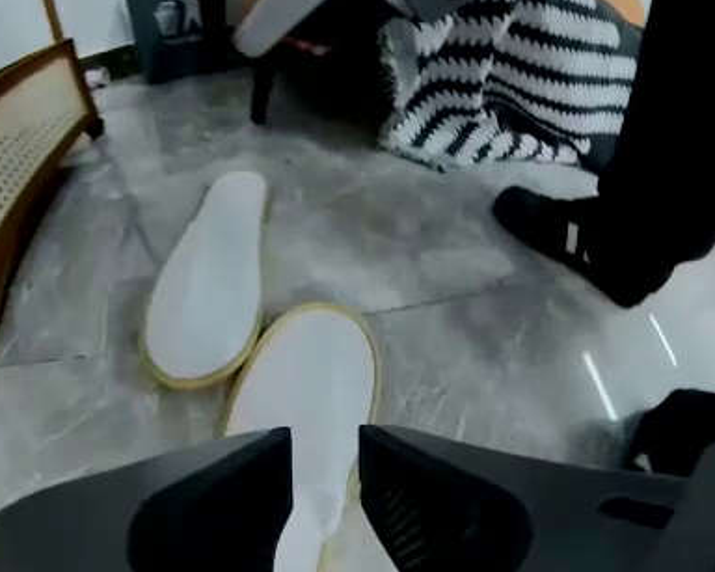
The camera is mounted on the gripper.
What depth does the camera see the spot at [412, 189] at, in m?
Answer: About 0.386 m from the camera.
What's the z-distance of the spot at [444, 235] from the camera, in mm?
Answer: The camera is 340 mm from the spot at [444, 235].
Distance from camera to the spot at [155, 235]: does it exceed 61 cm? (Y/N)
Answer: N.
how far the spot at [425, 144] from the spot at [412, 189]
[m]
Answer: Estimated: 0.150 m.
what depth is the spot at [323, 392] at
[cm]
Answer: It's 20.1 cm away.
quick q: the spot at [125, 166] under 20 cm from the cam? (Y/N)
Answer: N.
